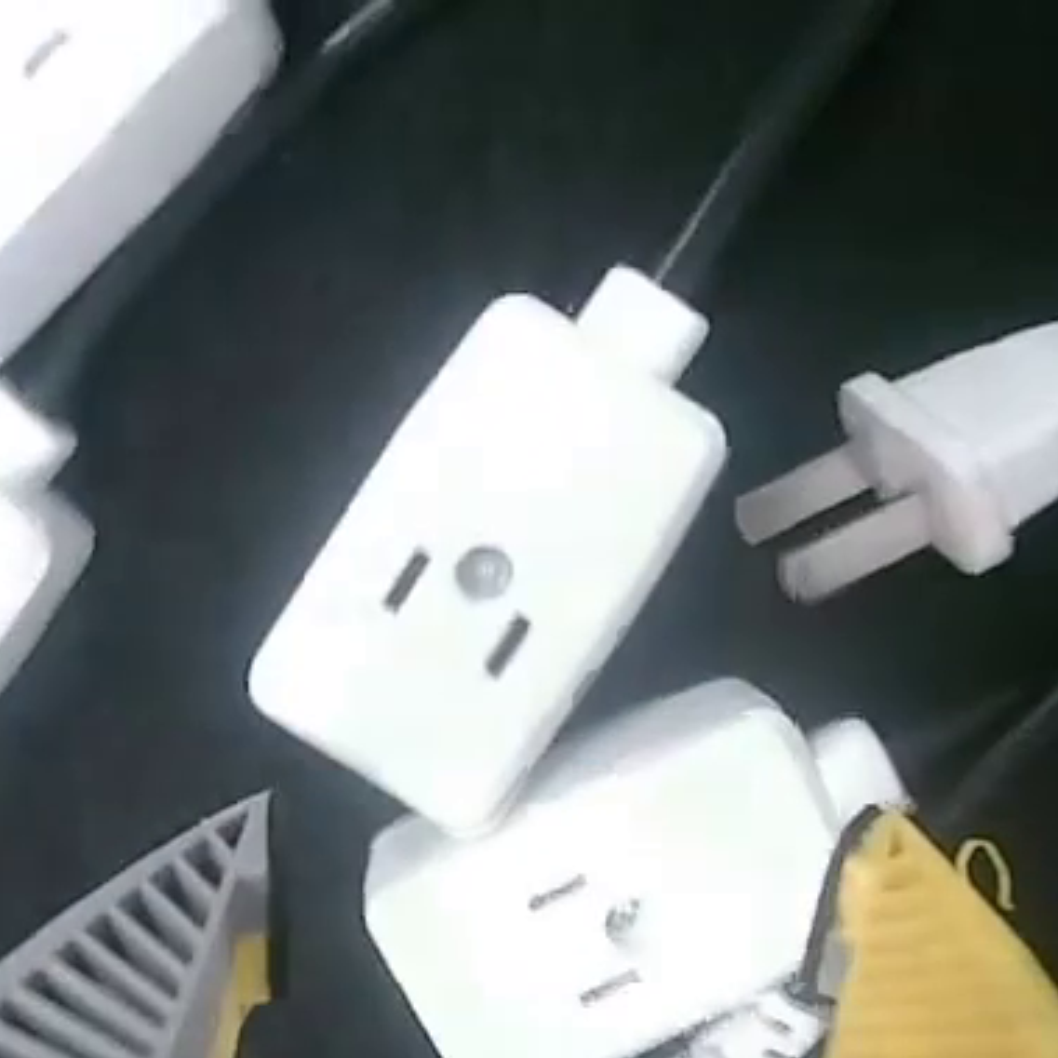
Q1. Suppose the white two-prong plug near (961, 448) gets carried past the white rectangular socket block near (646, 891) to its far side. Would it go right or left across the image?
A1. left

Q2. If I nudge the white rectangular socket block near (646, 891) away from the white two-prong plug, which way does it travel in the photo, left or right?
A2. left

